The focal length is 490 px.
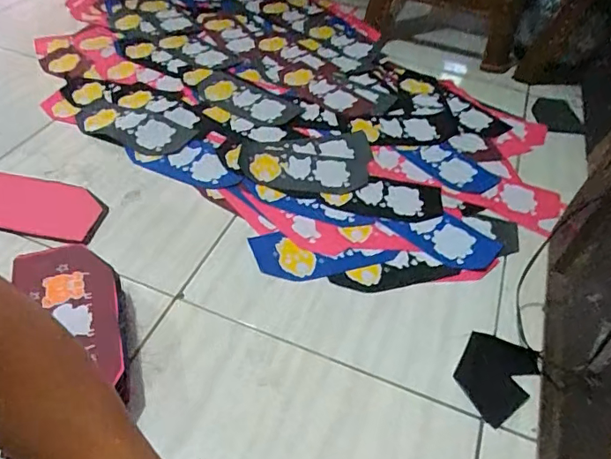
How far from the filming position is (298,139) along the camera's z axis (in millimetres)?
909

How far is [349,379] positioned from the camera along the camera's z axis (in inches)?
23.26

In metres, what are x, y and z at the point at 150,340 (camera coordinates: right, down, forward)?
(-0.190, 0.135, 0.605)

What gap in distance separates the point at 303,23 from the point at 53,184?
0.769 m

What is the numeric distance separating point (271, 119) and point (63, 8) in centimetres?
68.7

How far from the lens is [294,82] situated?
1.039 m

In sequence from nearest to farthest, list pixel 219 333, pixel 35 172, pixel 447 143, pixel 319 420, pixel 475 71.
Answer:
pixel 319 420
pixel 219 333
pixel 35 172
pixel 447 143
pixel 475 71

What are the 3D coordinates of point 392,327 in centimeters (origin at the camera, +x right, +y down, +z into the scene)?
(11.4, 12.8, 64.6)

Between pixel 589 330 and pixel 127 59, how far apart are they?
3.340ft

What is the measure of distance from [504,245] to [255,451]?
47.5cm

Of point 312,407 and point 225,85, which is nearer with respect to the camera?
point 312,407

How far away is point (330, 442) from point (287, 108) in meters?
0.657

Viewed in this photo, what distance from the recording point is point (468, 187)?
859mm

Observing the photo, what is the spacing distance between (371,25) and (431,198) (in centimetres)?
59.5

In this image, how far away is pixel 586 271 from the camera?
63.1cm

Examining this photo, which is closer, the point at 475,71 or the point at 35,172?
the point at 35,172

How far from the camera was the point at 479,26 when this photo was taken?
129.1cm

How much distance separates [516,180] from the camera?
2.872ft

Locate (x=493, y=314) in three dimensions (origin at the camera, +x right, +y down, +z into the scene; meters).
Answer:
(0.253, 0.114, 0.665)

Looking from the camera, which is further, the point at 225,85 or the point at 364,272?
the point at 225,85

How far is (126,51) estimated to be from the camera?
108.3 cm

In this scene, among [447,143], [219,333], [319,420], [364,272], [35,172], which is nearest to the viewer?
[319,420]

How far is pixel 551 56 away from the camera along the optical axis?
3.628ft
